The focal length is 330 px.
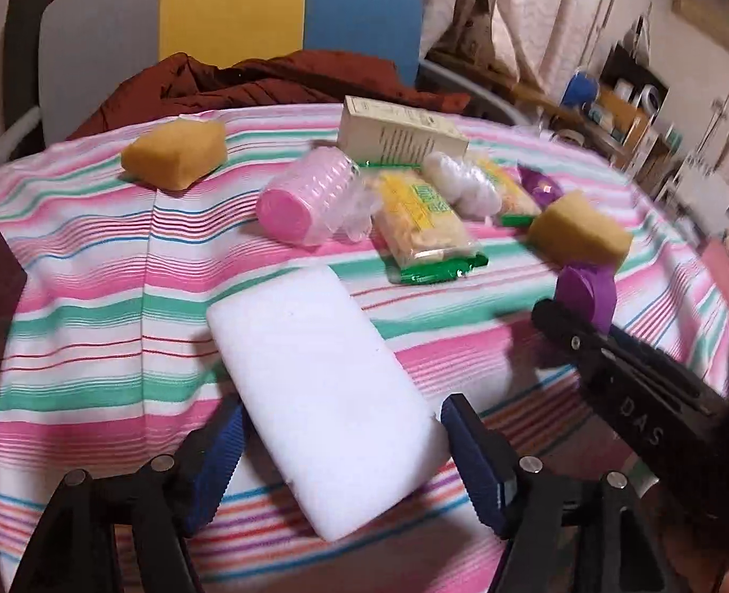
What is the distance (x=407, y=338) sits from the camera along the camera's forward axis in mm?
150

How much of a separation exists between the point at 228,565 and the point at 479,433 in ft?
0.315

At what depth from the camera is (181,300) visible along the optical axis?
0.144m

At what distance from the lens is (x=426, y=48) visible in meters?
0.930

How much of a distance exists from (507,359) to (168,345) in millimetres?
163

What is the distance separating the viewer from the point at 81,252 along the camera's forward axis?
0.141 m

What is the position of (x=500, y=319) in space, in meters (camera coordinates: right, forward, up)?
(0.077, 0.172, -0.012)

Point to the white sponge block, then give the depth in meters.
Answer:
[325, 400], 0.101 meters

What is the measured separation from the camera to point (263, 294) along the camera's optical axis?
11.8cm

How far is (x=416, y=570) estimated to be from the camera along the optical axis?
8.5cm

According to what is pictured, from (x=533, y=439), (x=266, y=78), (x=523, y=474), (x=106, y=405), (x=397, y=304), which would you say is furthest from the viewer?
(x=266, y=78)

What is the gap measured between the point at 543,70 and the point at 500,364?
1671 mm

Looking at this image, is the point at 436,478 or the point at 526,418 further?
the point at 526,418

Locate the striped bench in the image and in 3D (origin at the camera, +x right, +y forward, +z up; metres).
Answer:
(87, 267), at (-0.157, 0.137, 0.019)

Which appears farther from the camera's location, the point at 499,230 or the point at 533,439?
the point at 499,230

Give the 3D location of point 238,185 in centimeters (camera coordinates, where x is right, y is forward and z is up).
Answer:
(-8.7, 20.8, 7.8)

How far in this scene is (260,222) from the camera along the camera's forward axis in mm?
169

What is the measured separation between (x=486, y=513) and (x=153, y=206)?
235 mm

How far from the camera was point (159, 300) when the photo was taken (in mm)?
138
